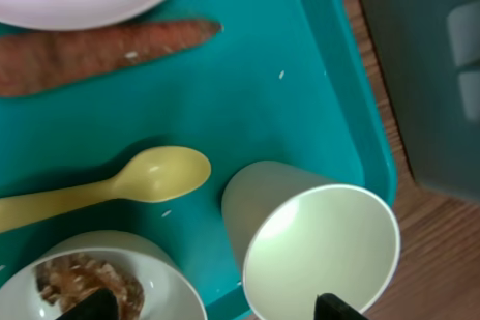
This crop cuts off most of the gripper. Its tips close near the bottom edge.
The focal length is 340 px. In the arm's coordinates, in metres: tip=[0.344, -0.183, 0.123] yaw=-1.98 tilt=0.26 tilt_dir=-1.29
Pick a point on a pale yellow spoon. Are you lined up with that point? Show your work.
Pale yellow spoon: at (169, 170)
Where the gripper would land: (177, 190)
Gap right in the picture ~ -0.005 m
Gap up in the picture ~ 0.013 m
Picture right, in the arm's axes = (cos(yaw), sin(yaw)) = (cos(-1.98), sin(-1.98)) = (-0.398, -0.917)
Picture up, in the arm's axes = (-sin(yaw), cos(yaw)) = (0.917, -0.398)
Move = gap right * picture right + gap up * picture up = -0.005 * (-0.398, -0.917) + 0.013 * (0.917, -0.398) = (0.014, -0.001) m
New position = tip + move = (0.344, -0.183) + (0.014, -0.001) = (0.358, -0.184) m
Length of the move = sqrt(0.014**2 + (-0.001)**2) = 0.014 m
Lined up (within 0.02 m)? 0.014 < 0.02, so yes
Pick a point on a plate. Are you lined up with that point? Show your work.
Plate: at (42, 19)
Where the gripper would land: (177, 190)
Gap right in the picture ~ -0.062 m
Gap up in the picture ~ 0.090 m
Picture right, in the arm's axes = (cos(yaw), sin(yaw)) = (cos(-1.98), sin(-1.98)) = (-0.398, -0.917)
Picture up, in the arm's axes = (-sin(yaw), cos(yaw)) = (0.917, -0.398)
Move = gap right * picture right + gap up * picture up = -0.062 * (-0.398, -0.917) + 0.090 * (0.917, -0.398) = (0.107, 0.021) m
New position = tip + move = (0.344, -0.183) + (0.107, 0.021) = (0.451, -0.162) m
Length of the move = sqrt(0.107**2 + 0.021**2) = 0.109 m
Lined up (within 0.02 m)? 0.109 >= 0.02, so no
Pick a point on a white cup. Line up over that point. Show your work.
White cup: at (313, 232)
Where the gripper would land: (177, 190)
Gap right in the picture ~ 0.076 m
Gap up in the picture ~ -0.020 m
Picture right, in the arm's axes = (cos(yaw), sin(yaw)) = (cos(-1.98), sin(-1.98)) = (-0.398, -0.917)
Picture up, in the arm's axes = (-sin(yaw), cos(yaw)) = (0.917, -0.398)
Move = gap right * picture right + gap up * picture up = 0.076 * (-0.398, -0.917) + (-0.020) * (0.917, -0.398) = (-0.049, -0.062) m
New position = tip + move = (0.344, -0.183) + (-0.049, -0.062) = (0.295, -0.245) m
Length of the move = sqrt((-0.049)**2 + (-0.062)**2) = 0.079 m
Lined up before moving (within 0.02 m)? 0.079 >= 0.02, so no
